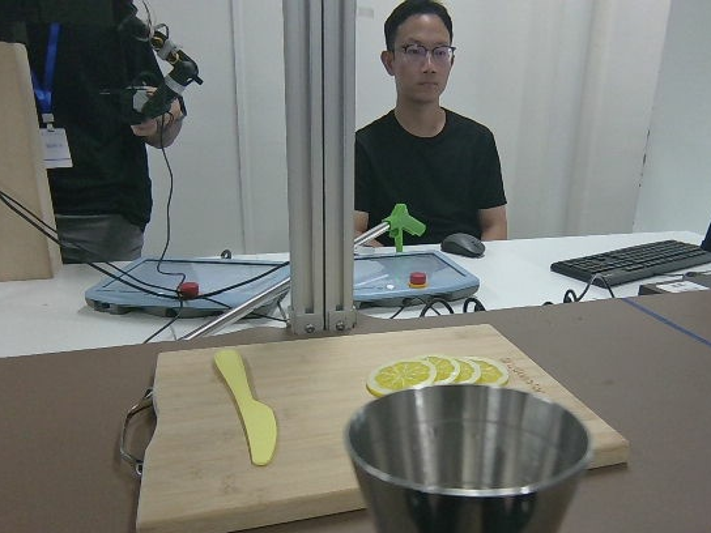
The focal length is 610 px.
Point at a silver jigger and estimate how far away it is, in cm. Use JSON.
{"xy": [469, 469], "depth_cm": 14.5}
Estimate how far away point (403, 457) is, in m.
0.140
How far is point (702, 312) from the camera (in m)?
0.762
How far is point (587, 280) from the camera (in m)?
1.210
